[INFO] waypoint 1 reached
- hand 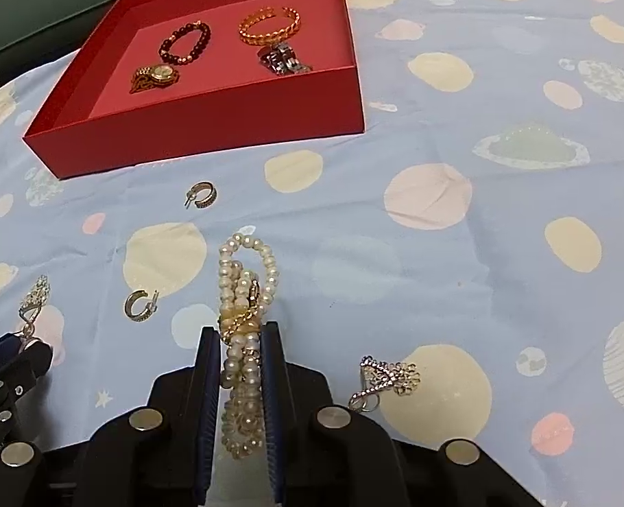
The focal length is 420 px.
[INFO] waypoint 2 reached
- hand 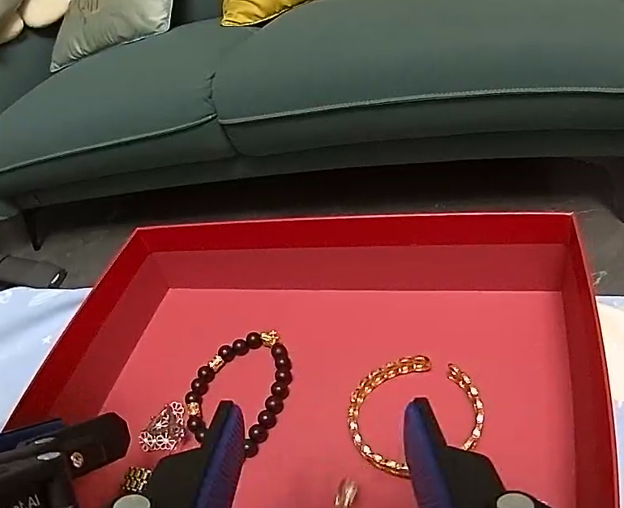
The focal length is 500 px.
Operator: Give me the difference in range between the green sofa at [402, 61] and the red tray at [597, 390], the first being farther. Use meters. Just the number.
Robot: 0.521
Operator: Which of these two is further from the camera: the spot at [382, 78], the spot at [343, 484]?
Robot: spot at [382, 78]
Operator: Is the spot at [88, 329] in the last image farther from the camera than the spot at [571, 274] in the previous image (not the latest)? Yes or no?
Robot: yes
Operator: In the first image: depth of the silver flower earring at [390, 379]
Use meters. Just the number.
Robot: 0.173
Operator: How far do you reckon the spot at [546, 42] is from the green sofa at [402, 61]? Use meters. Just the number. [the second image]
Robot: 0.212
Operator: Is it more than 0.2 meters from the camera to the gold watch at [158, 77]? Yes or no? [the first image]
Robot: yes
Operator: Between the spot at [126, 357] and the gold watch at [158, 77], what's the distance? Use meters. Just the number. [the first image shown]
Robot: 0.238
